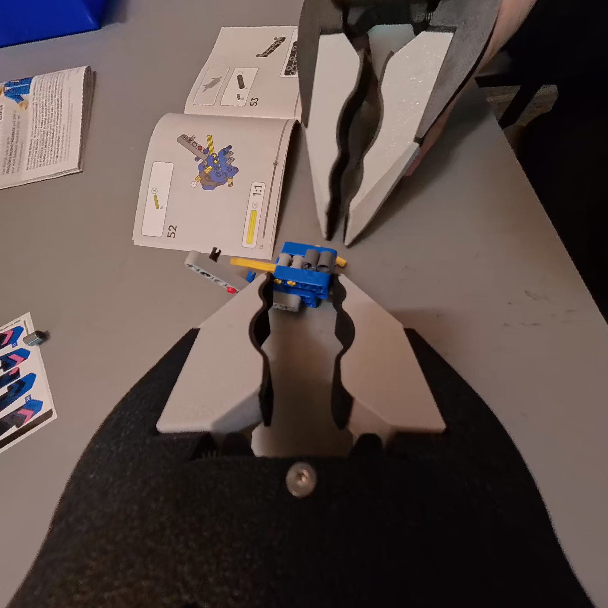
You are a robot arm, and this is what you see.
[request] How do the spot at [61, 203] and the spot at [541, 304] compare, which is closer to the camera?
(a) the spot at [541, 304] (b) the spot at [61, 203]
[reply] a
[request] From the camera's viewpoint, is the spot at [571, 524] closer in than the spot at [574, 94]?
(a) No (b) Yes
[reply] b
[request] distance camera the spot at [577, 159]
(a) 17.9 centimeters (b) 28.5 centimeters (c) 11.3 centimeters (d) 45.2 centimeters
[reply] a
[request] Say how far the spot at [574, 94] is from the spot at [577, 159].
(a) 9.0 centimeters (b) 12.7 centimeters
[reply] a
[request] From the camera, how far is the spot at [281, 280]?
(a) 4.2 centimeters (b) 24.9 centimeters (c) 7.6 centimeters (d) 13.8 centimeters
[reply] d
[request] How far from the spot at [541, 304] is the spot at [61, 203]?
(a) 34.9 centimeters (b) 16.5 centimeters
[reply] a
